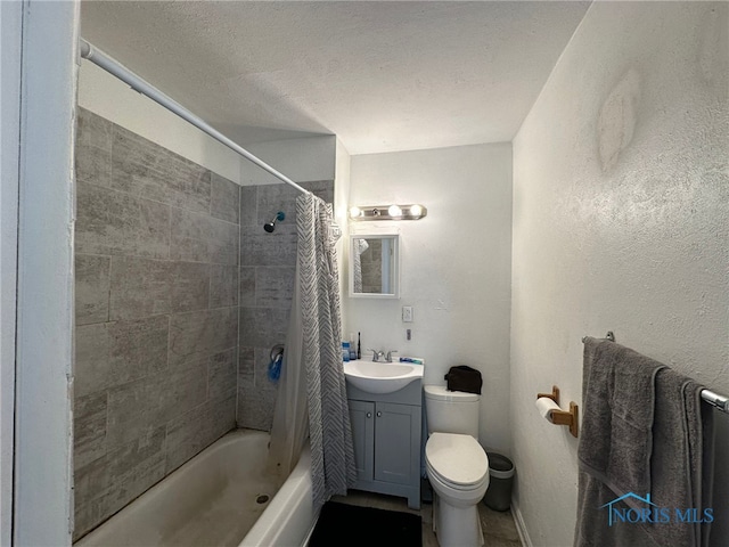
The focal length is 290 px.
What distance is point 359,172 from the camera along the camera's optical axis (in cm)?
226

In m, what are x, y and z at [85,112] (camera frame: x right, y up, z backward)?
(-1.09, 0.63, -1.13)

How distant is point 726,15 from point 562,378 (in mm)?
1135

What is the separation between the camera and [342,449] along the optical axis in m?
1.70

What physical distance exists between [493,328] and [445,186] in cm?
108

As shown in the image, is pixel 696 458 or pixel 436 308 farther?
pixel 436 308

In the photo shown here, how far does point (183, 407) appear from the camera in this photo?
160 cm

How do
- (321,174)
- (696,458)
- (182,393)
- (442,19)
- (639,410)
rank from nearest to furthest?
(696,458)
(639,410)
(442,19)
(182,393)
(321,174)

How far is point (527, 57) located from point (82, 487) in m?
2.54

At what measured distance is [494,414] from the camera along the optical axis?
2.00 meters

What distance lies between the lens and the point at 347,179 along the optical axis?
2.23m

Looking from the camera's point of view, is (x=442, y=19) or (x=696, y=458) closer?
(x=696, y=458)

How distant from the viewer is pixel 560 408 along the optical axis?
3.84ft

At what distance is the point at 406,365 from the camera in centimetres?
200

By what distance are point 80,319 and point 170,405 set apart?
0.66m

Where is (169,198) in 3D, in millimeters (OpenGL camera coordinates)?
(-1023, 391, -1505)

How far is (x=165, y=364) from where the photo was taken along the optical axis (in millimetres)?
1482

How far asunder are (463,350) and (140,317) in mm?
1921

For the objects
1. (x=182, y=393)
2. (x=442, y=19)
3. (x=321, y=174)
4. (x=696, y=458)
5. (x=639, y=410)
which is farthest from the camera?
(x=321, y=174)

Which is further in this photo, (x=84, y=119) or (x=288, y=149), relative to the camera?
(x=288, y=149)

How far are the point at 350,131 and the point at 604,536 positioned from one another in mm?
2121

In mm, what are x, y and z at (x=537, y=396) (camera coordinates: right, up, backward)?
(882, -626, -1469)

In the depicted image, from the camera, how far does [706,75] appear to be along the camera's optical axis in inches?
23.4
